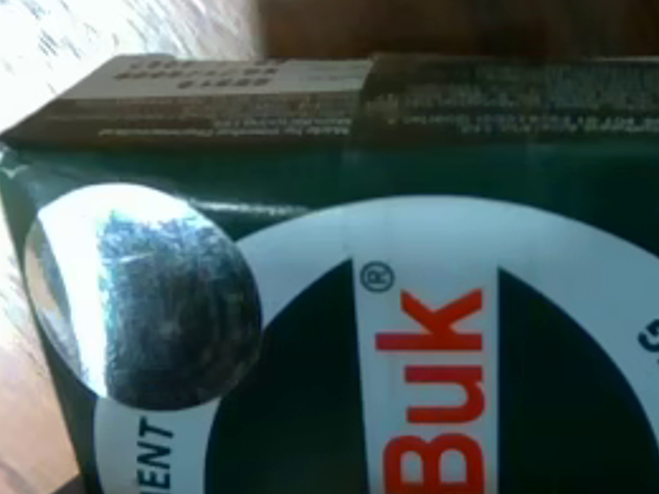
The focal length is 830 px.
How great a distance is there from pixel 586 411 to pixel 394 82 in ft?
0.108

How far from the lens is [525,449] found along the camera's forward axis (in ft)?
0.220

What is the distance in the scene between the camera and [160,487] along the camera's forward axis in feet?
0.245

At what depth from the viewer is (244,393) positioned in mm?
69

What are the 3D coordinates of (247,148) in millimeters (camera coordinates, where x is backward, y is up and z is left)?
(-62, 7, 6)

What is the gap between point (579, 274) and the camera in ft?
0.195

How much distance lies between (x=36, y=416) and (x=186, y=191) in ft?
0.243

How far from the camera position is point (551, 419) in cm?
6.6

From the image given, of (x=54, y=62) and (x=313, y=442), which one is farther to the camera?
(x=54, y=62)

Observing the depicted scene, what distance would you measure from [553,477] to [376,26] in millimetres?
52

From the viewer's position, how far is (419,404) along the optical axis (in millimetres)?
67

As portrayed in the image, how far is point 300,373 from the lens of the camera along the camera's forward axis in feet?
0.222

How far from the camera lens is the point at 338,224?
61mm

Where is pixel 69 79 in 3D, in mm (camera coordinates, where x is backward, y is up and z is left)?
(-99, 19, 29)

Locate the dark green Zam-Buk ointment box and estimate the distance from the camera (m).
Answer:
(467, 363), 0.065 m

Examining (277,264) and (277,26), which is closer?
(277,264)

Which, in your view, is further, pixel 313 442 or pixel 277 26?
pixel 277 26
